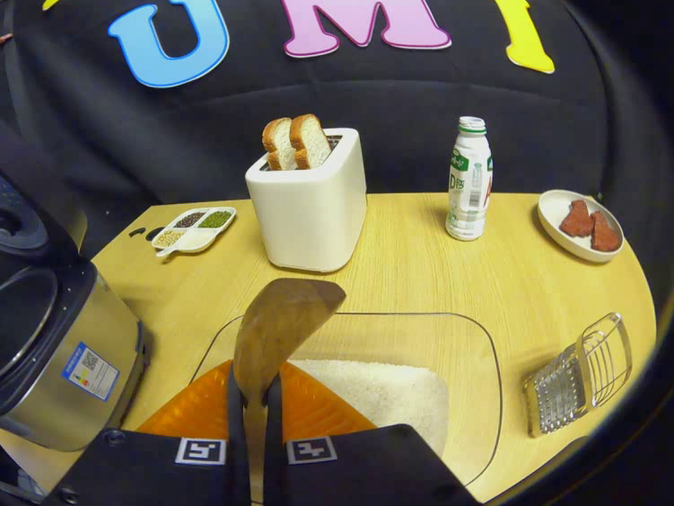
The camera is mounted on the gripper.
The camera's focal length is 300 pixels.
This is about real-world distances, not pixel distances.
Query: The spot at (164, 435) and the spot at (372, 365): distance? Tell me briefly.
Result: Just about 21.5 centimetres.
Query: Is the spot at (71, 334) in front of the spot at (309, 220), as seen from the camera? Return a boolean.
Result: True
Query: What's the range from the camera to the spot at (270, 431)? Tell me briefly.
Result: It's 7.8 centimetres away.
